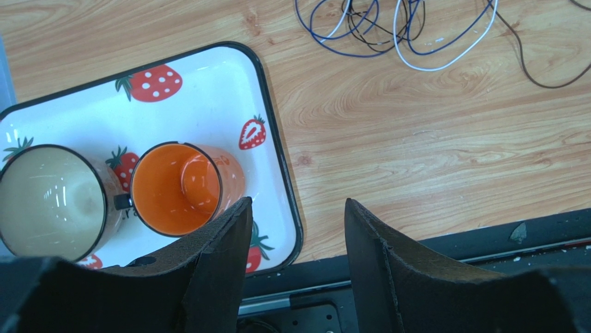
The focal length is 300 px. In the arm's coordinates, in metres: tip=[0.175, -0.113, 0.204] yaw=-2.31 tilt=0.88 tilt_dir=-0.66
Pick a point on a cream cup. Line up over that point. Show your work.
Cream cup: pixel (49, 201)
Where the gripper would land: (317, 186)
Error right in the image ≈ -0.310 m
Error up in the image ≈ -0.021 m
Image right, in the arm's axes = (cos(yaw), sin(yaw)) = (cos(-2.31), sin(-2.31)) = (-0.674, -0.739)
Image up, in the arm's axes = (-sin(yaw), cos(yaw)) = (0.739, -0.674)
Move = error right × image right + error up × image up = -0.310 × (-0.674, -0.739) + (-0.021) × (0.739, -0.674) = (0.193, 0.243) m
New position = tip + move = (0.175, -0.113) + (0.193, 0.243) = (0.368, 0.130) m
Distance to move = √(0.193² + 0.243²) = 0.310 m
Lined up before the move (within 0.02 m)? 0.310 ≥ 0.02, so no
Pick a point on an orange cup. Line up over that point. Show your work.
Orange cup: pixel (177, 188)
Where the gripper would land: (317, 186)
Error right in the image ≈ -0.159 m
Error up in the image ≈ -0.004 m
Image right, in the arm's axes = (cos(yaw), sin(yaw)) = (cos(-2.31), sin(-2.31)) = (-0.674, -0.739)
Image up, in the arm's axes = (-sin(yaw), cos(yaw)) = (0.739, -0.674)
Move = error right × image right + error up × image up = -0.159 × (-0.674, -0.739) + (-0.004) × (0.739, -0.674) = (0.104, 0.120) m
New position = tip + move = (0.175, -0.113) + (0.104, 0.120) = (0.279, 0.007) m
Distance to move = √(0.104² + 0.120²) = 0.159 m
Lined up before the move (within 0.02 m)? 0.159 ≥ 0.02, so no
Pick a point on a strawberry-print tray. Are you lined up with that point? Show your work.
Strawberry-print tray: pixel (208, 77)
Where the gripper would land: (317, 186)
Error right in the image ≈ -0.127 m
Error up in the image ≈ 0.126 m
Image right, in the arm's axes = (cos(yaw), sin(yaw)) = (cos(-2.31), sin(-2.31)) = (-0.674, -0.739)
Image up, in the arm's axes = (-sin(yaw), cos(yaw)) = (0.739, -0.674)
Move = error right × image right + error up × image up = -0.127 × (-0.674, -0.739) + 0.126 × (0.739, -0.674) = (0.179, 0.009) m
New position = tip + move = (0.175, -0.113) + (0.179, 0.009) = (0.354, -0.104) m
Distance to move = √(0.179² + 0.009²) = 0.179 m
Lined up (within 0.02 m)? 0.179 ≥ 0.02, so no
